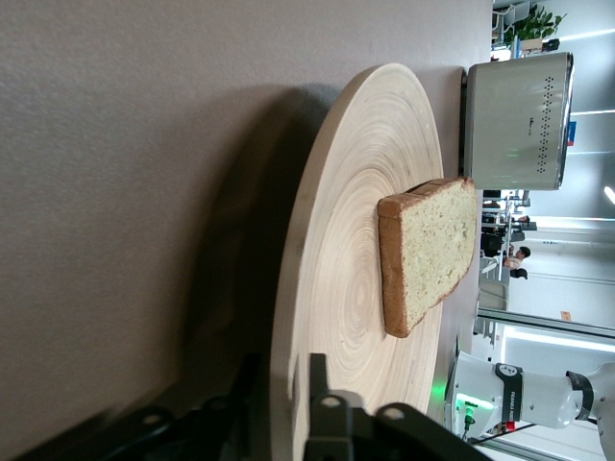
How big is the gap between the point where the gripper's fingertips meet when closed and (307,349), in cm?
1.6

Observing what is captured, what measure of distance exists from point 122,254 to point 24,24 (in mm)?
63

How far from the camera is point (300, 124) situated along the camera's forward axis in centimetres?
19.9

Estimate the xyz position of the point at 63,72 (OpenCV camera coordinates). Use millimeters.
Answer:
(-64, -42, 96)

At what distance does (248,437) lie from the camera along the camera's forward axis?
0.128 m

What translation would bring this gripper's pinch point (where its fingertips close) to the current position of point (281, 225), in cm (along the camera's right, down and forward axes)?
(-0.4, -6.7, 2.4)

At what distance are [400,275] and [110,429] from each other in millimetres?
215

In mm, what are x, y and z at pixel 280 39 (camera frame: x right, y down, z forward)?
(-15, -94, 179)

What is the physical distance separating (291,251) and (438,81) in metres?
0.496

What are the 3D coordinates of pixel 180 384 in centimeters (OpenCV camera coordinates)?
(-4.8, 5.6, 13.7)

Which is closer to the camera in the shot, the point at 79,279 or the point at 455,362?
the point at 79,279

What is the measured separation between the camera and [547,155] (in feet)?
2.186

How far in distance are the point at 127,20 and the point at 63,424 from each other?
0.118 metres

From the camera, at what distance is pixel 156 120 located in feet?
0.399

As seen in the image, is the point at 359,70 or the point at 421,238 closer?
the point at 359,70

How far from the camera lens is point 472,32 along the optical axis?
31.74 inches

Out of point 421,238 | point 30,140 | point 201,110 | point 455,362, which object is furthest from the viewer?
point 455,362

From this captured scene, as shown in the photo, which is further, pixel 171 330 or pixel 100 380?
pixel 171 330

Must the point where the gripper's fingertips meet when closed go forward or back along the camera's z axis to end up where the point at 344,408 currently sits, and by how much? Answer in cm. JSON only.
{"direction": "back", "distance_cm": 4.9}

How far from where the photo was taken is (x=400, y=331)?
30.1 centimetres

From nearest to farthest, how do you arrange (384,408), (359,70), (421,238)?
(384,408), (359,70), (421,238)

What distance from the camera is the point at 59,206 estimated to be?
97 mm

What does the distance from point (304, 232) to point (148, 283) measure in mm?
54

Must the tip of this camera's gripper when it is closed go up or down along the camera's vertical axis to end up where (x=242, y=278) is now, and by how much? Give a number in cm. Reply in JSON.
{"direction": "up", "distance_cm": 4.3}

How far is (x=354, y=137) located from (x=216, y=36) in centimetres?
8.3

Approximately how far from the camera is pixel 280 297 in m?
0.118

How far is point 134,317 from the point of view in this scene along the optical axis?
11.9 cm
